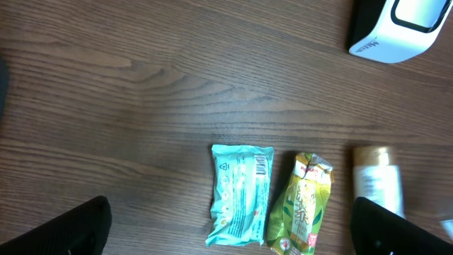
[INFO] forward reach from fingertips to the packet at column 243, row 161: 6.7 in
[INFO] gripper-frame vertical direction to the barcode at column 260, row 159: down
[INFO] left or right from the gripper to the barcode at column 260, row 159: right
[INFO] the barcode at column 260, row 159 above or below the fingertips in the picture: above
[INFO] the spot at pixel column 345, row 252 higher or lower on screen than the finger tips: lower
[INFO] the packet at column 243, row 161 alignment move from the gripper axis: right 0.8 in, down 3.6 in
